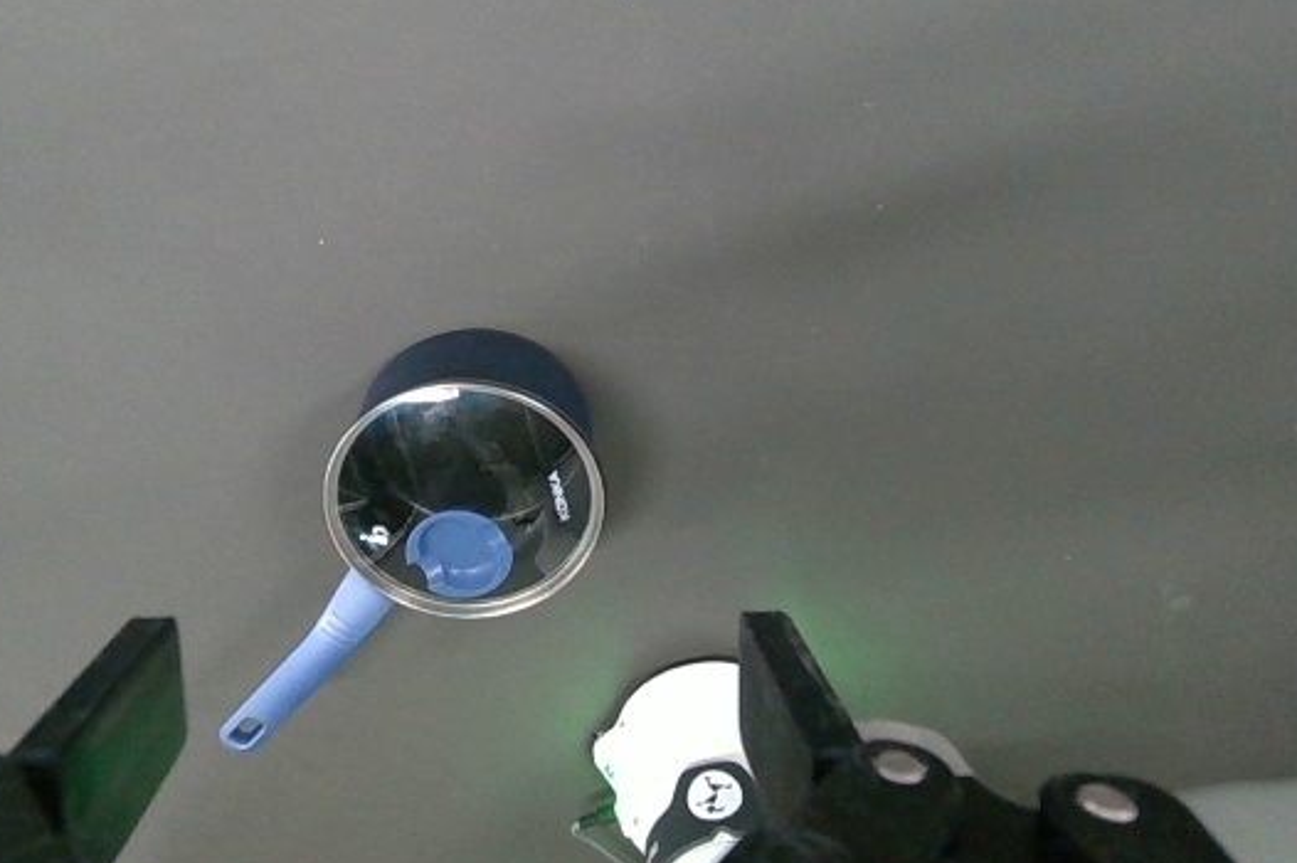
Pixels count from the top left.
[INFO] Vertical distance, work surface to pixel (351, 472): 79 mm
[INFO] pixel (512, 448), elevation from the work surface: 73 mm
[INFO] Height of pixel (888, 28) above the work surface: 0 mm
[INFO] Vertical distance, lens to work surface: 568 mm
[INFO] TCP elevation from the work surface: 442 mm
